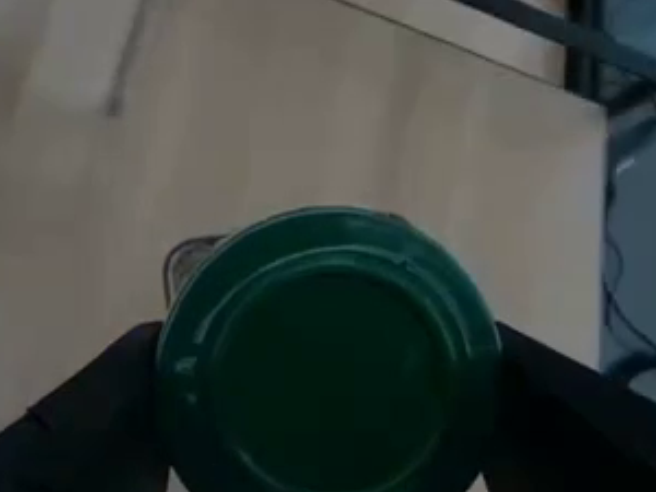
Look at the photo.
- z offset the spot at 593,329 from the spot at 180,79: 4 cm
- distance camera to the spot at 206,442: 9 cm
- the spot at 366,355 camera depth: 9 cm
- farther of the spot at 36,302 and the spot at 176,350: the spot at 36,302
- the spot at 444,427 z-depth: 9 cm
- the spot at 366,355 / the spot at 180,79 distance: 18 cm
